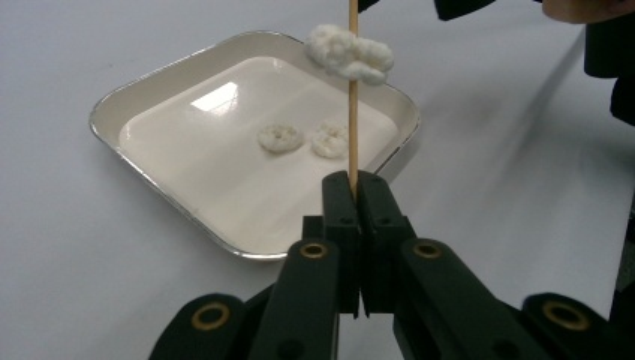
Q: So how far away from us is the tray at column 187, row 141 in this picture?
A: 19.2cm
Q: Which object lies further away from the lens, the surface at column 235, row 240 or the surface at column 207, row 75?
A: the surface at column 207, row 75
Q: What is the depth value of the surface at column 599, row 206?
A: 19.3cm
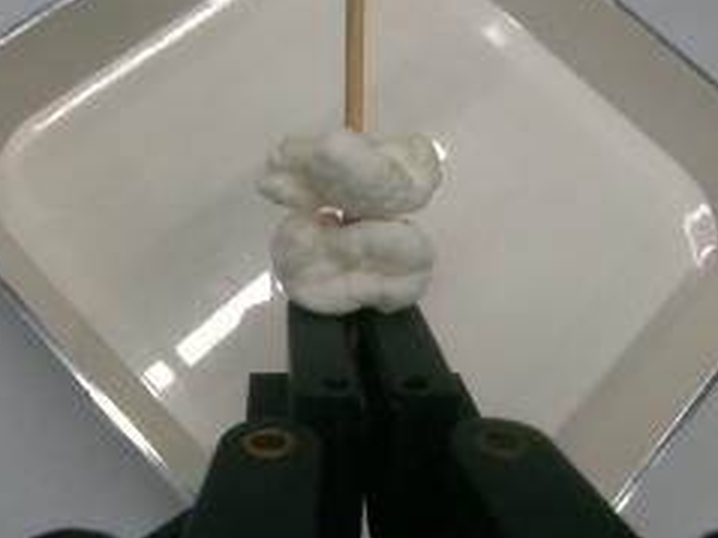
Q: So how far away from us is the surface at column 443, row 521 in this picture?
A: 7.4cm
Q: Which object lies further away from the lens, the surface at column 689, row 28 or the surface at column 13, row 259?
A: the surface at column 689, row 28
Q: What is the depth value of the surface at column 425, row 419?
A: 7.8cm
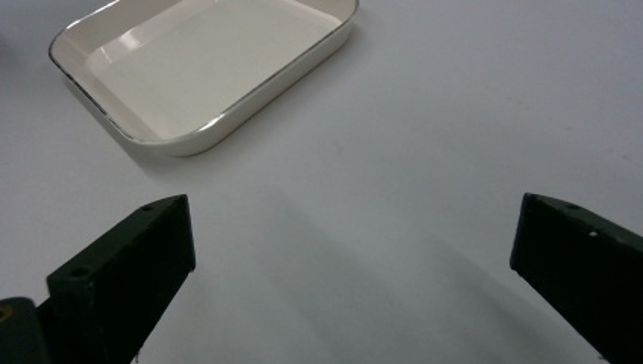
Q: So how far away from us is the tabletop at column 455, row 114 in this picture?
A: 15.6cm
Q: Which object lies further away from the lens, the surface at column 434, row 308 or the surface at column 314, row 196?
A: the surface at column 314, row 196
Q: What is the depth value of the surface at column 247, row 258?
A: 12.7cm
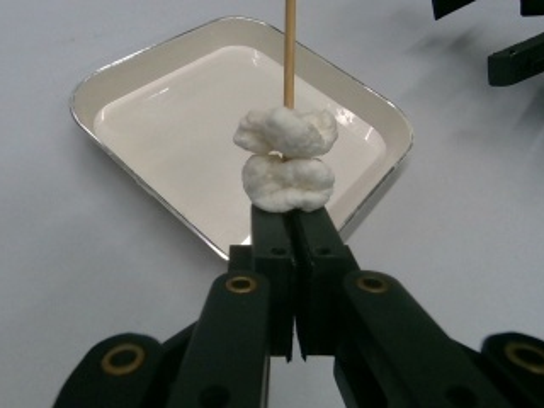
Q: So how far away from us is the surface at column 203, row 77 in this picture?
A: 23.3cm
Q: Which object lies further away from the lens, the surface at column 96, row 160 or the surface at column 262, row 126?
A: the surface at column 96, row 160
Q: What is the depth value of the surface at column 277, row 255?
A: 8.3cm
